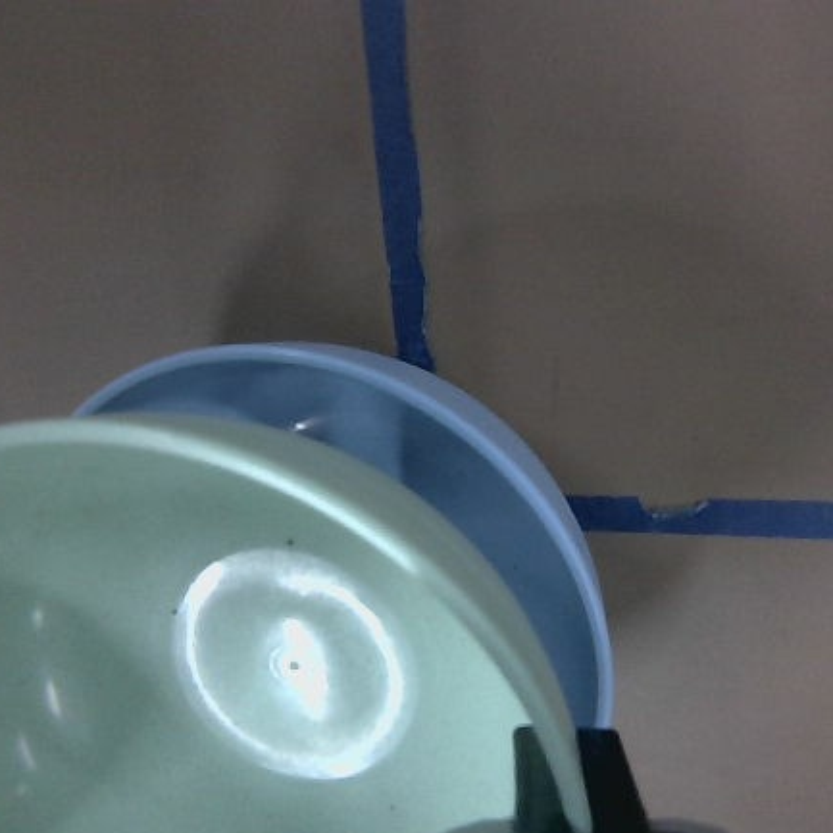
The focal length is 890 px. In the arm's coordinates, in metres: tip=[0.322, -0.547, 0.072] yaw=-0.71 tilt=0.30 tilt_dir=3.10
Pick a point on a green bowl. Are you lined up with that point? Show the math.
Green bowl: pixel (201, 668)
Spot straight below the gripper: (617, 598)
Offset right in the picture ~ -0.085 m
Offset up in the picture ~ 0.004 m
Picture right, in the arm's axes = (cos(yaw), sin(yaw)) = (cos(-0.71), sin(-0.71)) = (0.758, -0.652)
Picture up, in the arm's axes = (-sin(yaw), cos(yaw)) = (0.652, 0.758)
Move = offset right * picture right + offset up * picture up = -0.085 * (0.758, -0.652) + 0.004 * (0.652, 0.758) = (-0.062, 0.058) m
Goal = tip + move = (0.322, -0.547) + (-0.062, 0.058) = (0.260, -0.489) m
Distance to move = sqrt((-0.062)**2 + 0.058**2) = 0.085 m
Lined up (within 0.02 m)? 0.085 >= 0.02, so no
